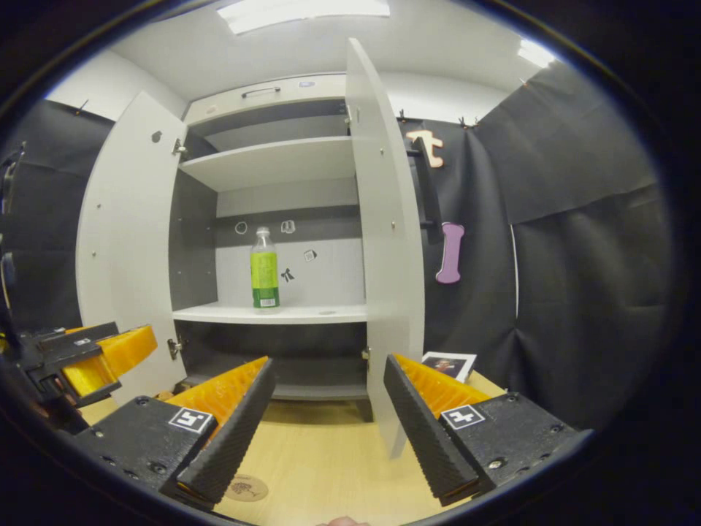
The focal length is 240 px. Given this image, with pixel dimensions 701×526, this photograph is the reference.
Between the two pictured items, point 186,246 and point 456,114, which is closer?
point 186,246

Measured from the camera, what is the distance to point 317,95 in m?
0.471

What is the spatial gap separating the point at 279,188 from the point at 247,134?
0.830 ft

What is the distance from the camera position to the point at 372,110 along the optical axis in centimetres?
25.2

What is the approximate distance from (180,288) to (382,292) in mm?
540

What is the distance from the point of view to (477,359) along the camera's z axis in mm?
936

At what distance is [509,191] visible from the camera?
90.5cm

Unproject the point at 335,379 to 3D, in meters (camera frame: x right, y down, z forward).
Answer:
(-0.030, 0.339, 0.533)

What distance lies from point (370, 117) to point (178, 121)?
54.5 cm

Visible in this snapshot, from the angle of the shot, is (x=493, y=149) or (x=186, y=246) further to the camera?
(x=493, y=149)

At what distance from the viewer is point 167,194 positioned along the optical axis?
43.2 cm

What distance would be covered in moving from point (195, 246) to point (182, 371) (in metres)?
0.423

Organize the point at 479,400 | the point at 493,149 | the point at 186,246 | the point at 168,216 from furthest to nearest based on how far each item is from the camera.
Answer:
the point at 493,149, the point at 186,246, the point at 168,216, the point at 479,400

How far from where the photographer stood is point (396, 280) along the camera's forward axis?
0.807 feet

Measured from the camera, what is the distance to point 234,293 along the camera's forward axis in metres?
0.744

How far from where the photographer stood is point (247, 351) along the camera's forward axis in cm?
74.8

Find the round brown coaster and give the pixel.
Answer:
[245,488]

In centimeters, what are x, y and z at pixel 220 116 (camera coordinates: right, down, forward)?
(-34.4, -47.6, 45.8)
